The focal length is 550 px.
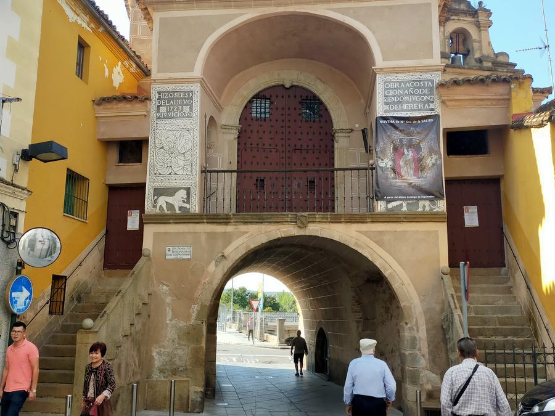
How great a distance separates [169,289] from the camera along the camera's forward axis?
37.4 ft

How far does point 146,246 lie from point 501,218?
330 inches

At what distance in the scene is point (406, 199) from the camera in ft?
37.8

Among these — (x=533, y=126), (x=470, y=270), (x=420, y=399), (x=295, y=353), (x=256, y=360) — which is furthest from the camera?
(x=256, y=360)

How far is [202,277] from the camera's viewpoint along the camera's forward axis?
1139cm

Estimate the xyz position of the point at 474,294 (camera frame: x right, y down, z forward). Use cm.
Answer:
(430, 190, 1224)

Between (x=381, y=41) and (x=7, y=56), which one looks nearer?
(x=7, y=56)

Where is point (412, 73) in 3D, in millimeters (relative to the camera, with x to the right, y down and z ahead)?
(2922, -2919, 12060)

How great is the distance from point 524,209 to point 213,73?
7.63m

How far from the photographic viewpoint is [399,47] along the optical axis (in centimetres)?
1219

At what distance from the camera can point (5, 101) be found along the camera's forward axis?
8.94 m

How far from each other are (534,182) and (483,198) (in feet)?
7.98

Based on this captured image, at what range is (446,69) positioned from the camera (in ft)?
55.7

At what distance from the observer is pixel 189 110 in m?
12.3

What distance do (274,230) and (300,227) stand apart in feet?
1.77

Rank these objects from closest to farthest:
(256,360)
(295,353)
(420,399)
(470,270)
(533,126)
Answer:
(420,399) → (533,126) → (470,270) → (295,353) → (256,360)

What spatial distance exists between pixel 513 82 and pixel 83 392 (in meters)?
10.7

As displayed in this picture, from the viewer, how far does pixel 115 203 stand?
557 inches

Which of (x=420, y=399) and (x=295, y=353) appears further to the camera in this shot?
(x=295, y=353)

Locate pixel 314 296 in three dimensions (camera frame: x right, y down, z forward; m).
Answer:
(1.24, 2.94, 18.49)

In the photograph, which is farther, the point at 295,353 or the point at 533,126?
the point at 295,353

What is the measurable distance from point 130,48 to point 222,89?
335cm

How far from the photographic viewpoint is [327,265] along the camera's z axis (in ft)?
47.4
